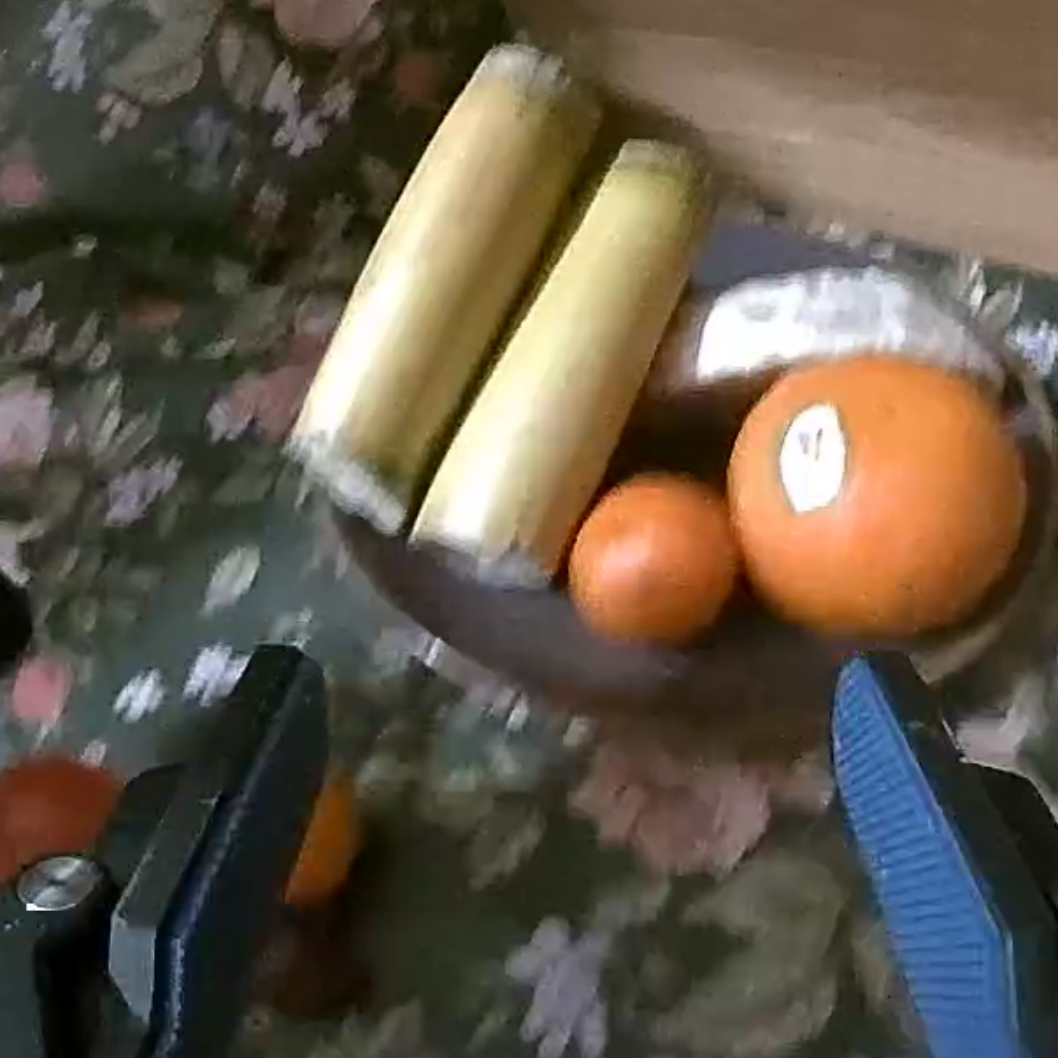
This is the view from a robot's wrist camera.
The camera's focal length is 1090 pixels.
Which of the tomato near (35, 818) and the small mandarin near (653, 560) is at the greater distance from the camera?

The small mandarin

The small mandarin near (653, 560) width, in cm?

About 4 centimeters

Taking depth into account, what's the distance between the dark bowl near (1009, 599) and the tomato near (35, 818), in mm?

About 201 millimeters

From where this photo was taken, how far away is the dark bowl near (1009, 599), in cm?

About 23 centimeters

